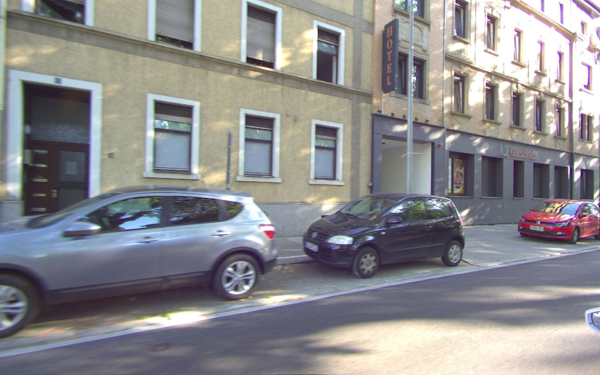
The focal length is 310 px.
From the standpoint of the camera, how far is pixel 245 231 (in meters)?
4.52

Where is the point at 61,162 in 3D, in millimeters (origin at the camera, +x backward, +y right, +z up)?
(-7935, -6219, 685)

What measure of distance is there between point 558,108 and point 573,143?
2.67 meters

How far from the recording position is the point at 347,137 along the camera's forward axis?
36.7ft

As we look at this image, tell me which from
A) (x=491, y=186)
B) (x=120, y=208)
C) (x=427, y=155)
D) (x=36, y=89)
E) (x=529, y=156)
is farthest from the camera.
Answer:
(x=529, y=156)

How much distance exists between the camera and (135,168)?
25.9 ft

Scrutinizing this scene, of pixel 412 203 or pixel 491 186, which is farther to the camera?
pixel 491 186

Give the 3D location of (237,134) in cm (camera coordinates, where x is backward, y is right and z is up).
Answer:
(-919, -193, 159)

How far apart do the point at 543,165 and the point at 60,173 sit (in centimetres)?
2350

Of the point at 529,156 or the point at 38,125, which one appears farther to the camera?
the point at 529,156

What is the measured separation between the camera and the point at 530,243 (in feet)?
32.3

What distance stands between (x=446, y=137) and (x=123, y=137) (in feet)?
41.4

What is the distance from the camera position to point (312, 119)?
10494mm

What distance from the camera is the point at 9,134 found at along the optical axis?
671 centimetres

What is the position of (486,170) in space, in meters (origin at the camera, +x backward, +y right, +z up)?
(-16.13, 9.65, 0.99)

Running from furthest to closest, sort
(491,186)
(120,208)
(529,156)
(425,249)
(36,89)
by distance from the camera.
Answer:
(529,156) → (491,186) → (36,89) → (425,249) → (120,208)

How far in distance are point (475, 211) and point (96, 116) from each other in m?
15.6

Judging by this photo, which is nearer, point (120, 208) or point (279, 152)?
point (120, 208)

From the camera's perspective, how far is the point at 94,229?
12.1 feet

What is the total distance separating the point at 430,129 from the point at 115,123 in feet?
38.0

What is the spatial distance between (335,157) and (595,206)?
10.7 m

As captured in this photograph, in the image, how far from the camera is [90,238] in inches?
141

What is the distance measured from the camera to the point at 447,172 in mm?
14668
